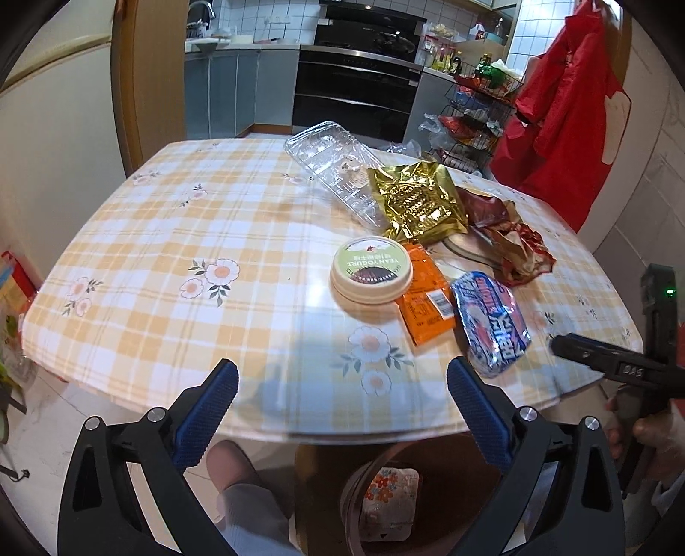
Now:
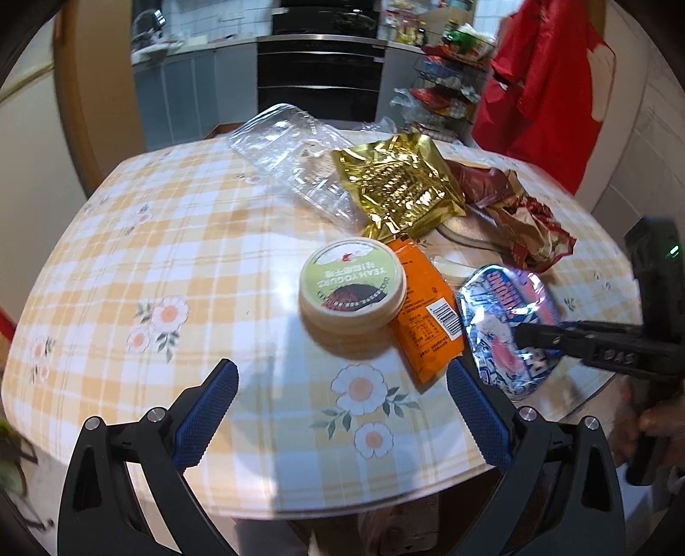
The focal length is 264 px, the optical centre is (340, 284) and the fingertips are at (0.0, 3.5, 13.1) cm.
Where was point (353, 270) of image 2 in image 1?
[375, 257]
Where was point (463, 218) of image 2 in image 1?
[465, 235]
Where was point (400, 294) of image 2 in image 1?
[407, 279]
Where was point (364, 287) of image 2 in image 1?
[382, 269]
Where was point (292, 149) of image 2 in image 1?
[335, 161]
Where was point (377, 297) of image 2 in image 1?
[391, 277]
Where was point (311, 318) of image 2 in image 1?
[339, 287]
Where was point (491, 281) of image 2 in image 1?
[478, 283]
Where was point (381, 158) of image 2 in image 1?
[405, 179]
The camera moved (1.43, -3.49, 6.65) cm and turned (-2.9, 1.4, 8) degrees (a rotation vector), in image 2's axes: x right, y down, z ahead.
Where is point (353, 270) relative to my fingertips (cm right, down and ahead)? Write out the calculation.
Match in image 1: (375, 257)
Lens distortion: small
Without the rotation = (375, 257) rotated by (2.9, -1.4, -8) degrees = (364, 239)
Parallax in y = 239 - 270 = -31 px
Pixels from centre = 239 - 284 = -45 px
Depth = (focal length × move down - pixels from centre × move ahead) / parallax = (264 × (-3.49) - (-45) × 6.65) / (-31) = (-921.36 - (-299.25)) / (-31) = -622.11 / (-31) = 20.1 cm
Right of the camera = (x - centre x) × depth / focal length = (353 - 340) × 20.1 / 264 = 1.0 cm
Down from the camera = (y - centre y) × depth / focal length = (270 - 284) × 20.1 / 264 = -1.1 cm
From the fingertips = (right, down, depth) - fingertips = (1.0, -1.1, 20.1) - (0.0, 3.5, 13.1) = (1.0, -4.6, 7.0) cm
Between the fingers? no
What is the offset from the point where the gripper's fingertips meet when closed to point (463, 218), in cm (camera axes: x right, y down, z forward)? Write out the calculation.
Match in image 1: (465, 235)
Lens distortion: large, but it has little effect on this depth
Without the rotation = (465, 235) rotated by (2.9, -1.4, -8) degrees = (450, 205)
Parallax in x = 450 - 463 = -13 px
Pixels from centre = 450 - 340 = 110 px
Depth = (focal length × move right - pixels from centre × move ahead) / parallax = (264 × 1.43 - 110 × 6.65) / (-13) = (377.52 - 731.5) / (-13) = -353.98 / (-13) = 27.2 cm
Right of the camera ≈ 14.0 cm
Down from the camera ≈ -7.6 cm
From the fingertips = (right, down, depth) - fingertips = (14.0, -7.6, 27.2) - (0.0, 3.5, 13.1) = (14.0, -11.1, 14.1) cm
Between the fingers? no
